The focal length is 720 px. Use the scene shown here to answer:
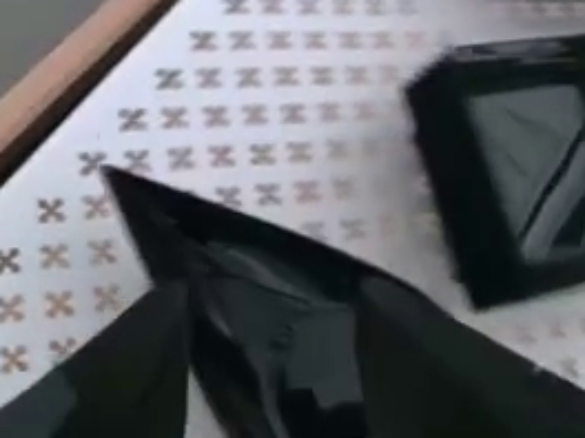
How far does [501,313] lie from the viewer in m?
0.197

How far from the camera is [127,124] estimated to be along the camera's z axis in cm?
17.2

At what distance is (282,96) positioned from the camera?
0.191 metres

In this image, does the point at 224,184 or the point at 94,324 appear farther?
the point at 224,184

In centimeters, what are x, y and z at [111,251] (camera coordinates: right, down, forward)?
(-4.2, 0.7, 16.3)

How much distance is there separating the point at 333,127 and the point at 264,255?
0.053 metres

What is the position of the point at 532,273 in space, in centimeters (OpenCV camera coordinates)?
(5.8, 1.3, 18.2)

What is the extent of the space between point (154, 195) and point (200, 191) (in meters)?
0.021

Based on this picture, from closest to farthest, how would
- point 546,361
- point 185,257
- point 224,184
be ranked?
point 185,257 → point 224,184 → point 546,361

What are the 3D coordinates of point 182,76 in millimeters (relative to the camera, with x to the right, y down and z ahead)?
(-28, -37, 181)

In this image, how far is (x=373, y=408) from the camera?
99 millimetres

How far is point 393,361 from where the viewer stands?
0.295 ft

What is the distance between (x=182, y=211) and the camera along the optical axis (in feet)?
0.505

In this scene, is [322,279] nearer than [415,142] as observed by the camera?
Yes

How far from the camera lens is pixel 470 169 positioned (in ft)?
0.615

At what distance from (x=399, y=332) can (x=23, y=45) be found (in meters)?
1.170

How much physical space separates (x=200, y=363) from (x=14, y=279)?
4.5cm

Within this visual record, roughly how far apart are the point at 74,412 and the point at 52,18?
1205 mm

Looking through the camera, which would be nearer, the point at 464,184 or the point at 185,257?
the point at 185,257

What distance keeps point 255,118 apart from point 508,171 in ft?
0.213

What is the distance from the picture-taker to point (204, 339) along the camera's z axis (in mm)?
148

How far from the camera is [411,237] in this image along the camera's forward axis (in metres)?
0.193

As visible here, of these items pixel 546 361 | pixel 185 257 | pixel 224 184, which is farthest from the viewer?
pixel 546 361
